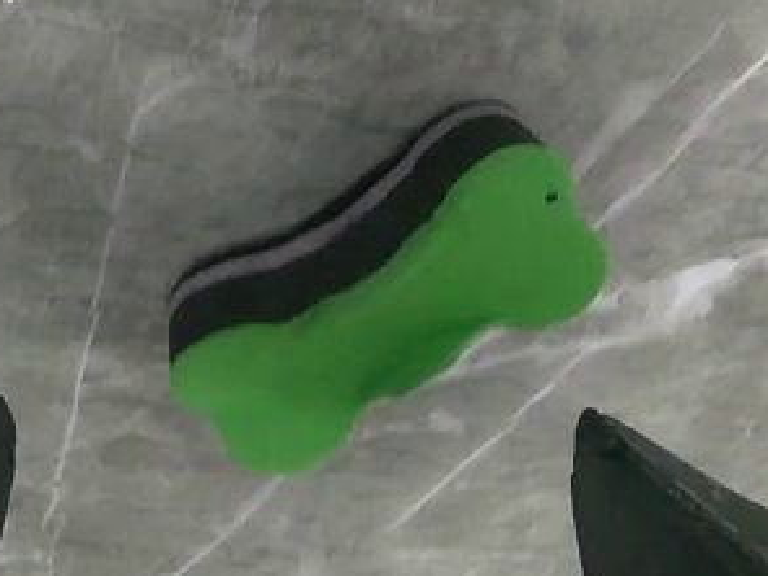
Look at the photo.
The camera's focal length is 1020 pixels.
The depth of the green eraser is 162 mm.
The width of the green eraser is 36 mm.
Measured end to end, the green eraser is approximately 73 mm.
